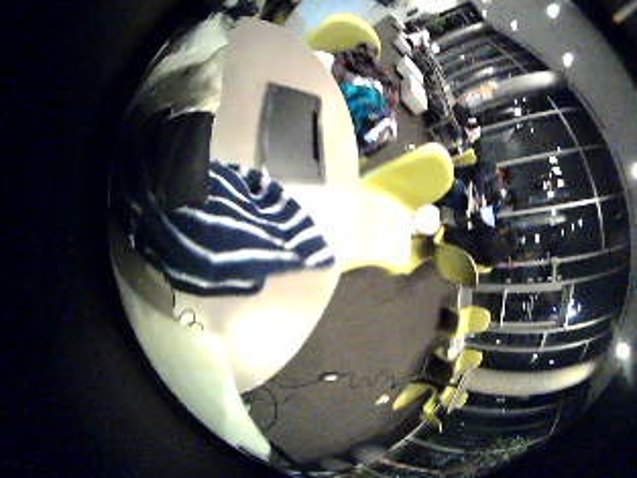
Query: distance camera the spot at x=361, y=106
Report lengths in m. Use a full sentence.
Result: From the viewpoint of this photo, the spot at x=361, y=106 is 0.407 m away.
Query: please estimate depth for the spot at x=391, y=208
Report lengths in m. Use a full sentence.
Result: The spot at x=391, y=208 appears at a camera distance of 0.792 m.
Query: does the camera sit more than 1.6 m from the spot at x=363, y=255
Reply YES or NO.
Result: NO
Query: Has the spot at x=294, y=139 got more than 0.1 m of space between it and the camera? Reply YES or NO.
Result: YES
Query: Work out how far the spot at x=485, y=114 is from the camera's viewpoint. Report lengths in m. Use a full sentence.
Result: The distance between the camera and the spot at x=485, y=114 comes out to 1.455 m.
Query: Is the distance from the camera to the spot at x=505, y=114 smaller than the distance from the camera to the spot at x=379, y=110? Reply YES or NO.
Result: NO
